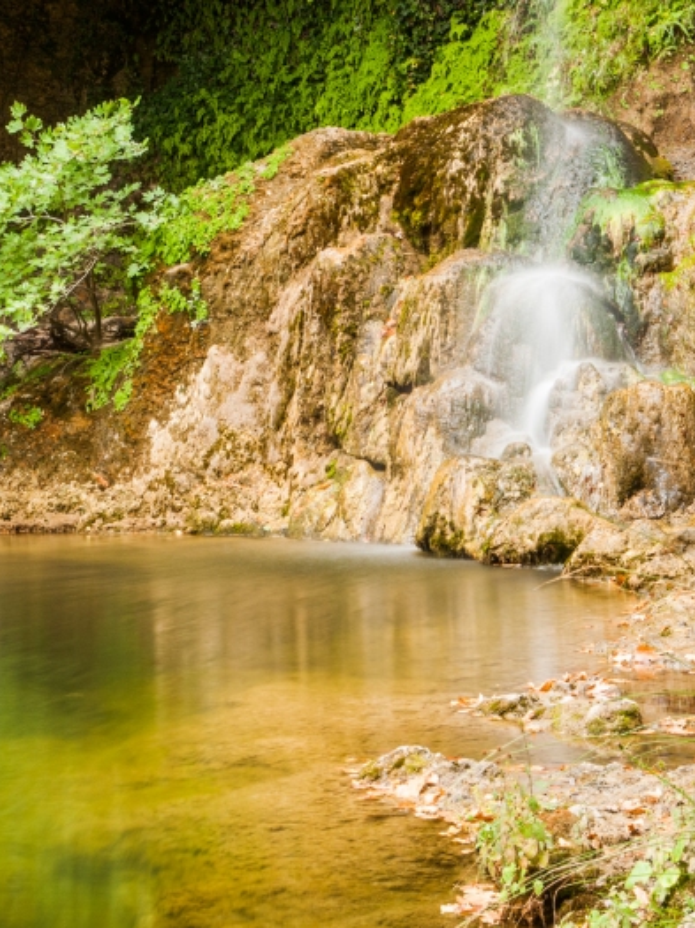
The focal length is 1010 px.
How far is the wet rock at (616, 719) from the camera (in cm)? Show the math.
Edges: (583, 719), (641, 714)
Real size: about 22.0 cm
Size in the image = sqrt((641 - 583)^2 + (719 - 714)^2) = 58 px
Distance = focal length * real size / size in the image = 1010 * 22.0 / 58 = 383.1 cm
